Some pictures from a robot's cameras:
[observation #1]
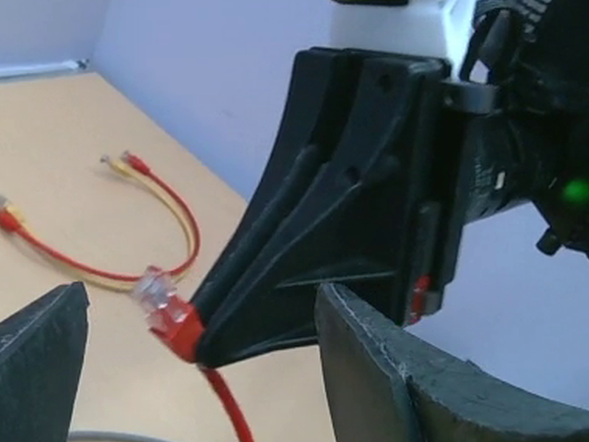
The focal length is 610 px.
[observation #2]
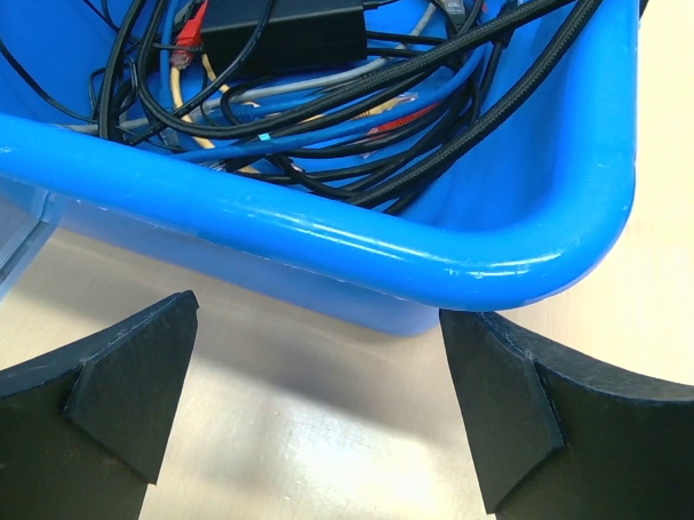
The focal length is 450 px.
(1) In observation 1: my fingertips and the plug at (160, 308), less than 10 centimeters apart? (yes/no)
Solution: yes
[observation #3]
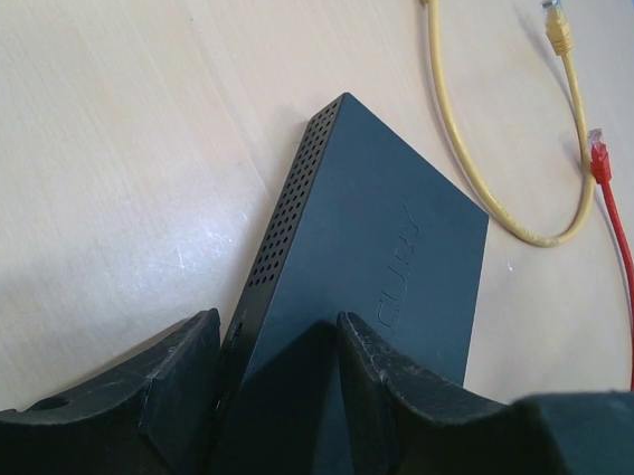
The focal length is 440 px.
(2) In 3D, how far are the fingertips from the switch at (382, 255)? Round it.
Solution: The fingertips are 5 centimeters from the switch at (382, 255).
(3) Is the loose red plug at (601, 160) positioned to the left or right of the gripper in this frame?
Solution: The loose red plug at (601, 160)? right.
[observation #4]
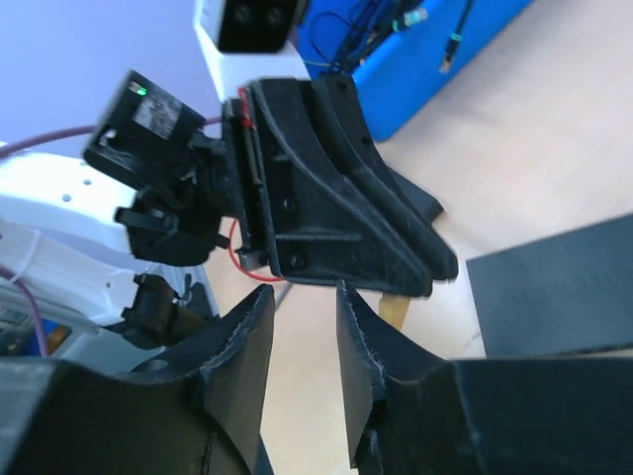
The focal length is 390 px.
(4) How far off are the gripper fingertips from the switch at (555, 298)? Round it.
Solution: Roughly 26 centimeters.
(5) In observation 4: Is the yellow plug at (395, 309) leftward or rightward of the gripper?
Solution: Looks like right.
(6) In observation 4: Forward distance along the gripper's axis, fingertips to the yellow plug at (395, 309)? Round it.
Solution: Estimated 1 centimeter.
